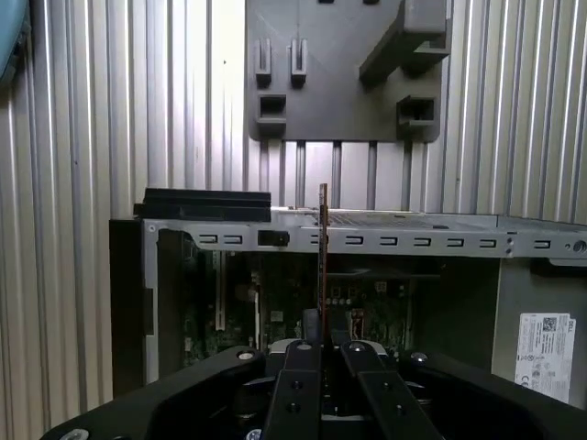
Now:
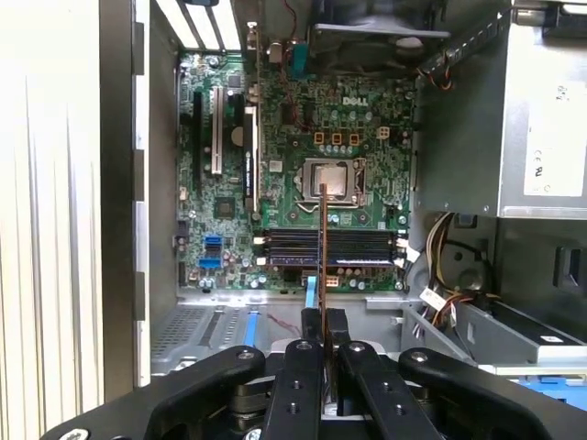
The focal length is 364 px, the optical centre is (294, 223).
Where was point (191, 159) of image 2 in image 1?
[195, 311]
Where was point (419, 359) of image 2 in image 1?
on the gripper
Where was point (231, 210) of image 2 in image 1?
hidden
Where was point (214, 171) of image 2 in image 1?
[217, 328]
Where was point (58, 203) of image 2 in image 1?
[67, 349]
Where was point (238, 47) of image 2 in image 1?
hidden
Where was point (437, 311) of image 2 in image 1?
out of view
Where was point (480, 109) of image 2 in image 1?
[472, 318]
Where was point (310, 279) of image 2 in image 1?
hidden
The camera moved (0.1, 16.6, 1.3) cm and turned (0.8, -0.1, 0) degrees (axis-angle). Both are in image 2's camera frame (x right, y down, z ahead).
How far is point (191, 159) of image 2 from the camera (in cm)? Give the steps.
Match in image 1: (195, 311)
Lens distortion: small
With the camera's turn undone = (195, 311) rotated by (-0.8, 0.1, 0) degrees = (195, 316)
Parallax in y = 316 − 159 = 157 px
Pixels from centre = 316 − 223 = 93 px
Depth = (focal length × move down − pixels from centre × move ahead) ÷ parallax = (364 × 16.6 − 93 × 1.3) ÷ 157 = (6042.4 − 120.9) ÷ 157 = 5921.5 ÷ 157 = 37.7 cm
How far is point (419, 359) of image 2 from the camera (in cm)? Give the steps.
Match in image 1: it moves with the camera, so can't triangulate
Depth ≈ 10.8 cm
